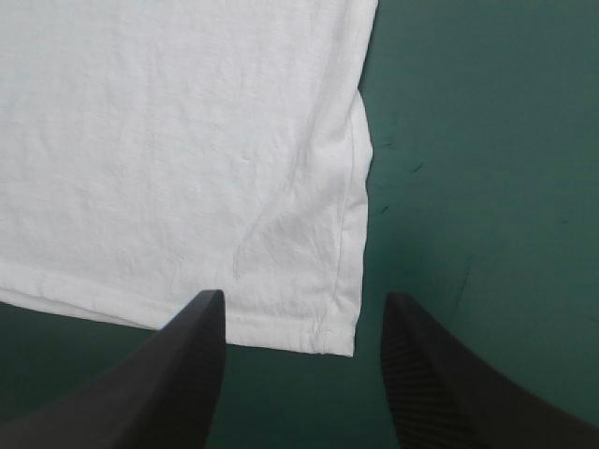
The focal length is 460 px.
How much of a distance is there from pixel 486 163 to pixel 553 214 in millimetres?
47

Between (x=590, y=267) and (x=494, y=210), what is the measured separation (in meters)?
0.059

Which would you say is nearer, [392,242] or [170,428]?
[170,428]

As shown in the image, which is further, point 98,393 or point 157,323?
point 157,323

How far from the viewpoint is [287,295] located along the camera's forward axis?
293 mm

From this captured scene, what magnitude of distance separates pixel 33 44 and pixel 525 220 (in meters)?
0.358

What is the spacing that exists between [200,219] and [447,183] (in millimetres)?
159

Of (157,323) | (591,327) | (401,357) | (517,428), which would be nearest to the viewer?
(517,428)

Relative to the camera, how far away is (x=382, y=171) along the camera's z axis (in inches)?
11.41

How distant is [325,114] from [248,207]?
7.7cm

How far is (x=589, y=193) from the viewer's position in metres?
0.265

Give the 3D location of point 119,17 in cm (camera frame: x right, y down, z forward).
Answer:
(-12.6, -13.1, 32.9)

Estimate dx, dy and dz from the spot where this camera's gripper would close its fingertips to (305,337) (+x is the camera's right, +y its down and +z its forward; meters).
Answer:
(0.003, 0.052, 0.167)

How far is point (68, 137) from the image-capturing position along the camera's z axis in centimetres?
33.1

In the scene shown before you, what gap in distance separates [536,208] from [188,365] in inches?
9.58

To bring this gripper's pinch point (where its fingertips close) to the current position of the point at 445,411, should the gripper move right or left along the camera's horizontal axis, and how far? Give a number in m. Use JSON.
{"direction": "right", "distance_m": 0.023}

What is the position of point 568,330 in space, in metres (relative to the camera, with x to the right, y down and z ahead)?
(0.152, 0.072, 0.263)

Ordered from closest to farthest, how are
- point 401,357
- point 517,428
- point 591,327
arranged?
point 517,428, point 401,357, point 591,327

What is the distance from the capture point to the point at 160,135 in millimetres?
316

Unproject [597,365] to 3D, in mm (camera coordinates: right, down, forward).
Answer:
(166, 90, 259)

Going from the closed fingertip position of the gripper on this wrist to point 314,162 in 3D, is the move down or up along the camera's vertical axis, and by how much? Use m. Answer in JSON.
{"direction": "up", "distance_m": 0.058}

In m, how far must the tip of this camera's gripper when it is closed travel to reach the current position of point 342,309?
0.169

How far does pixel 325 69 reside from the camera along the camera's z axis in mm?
286

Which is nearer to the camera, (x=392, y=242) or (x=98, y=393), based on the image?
(x=98, y=393)

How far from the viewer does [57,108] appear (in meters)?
0.334

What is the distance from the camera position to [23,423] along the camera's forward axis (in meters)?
0.064

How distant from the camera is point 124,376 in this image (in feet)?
0.258
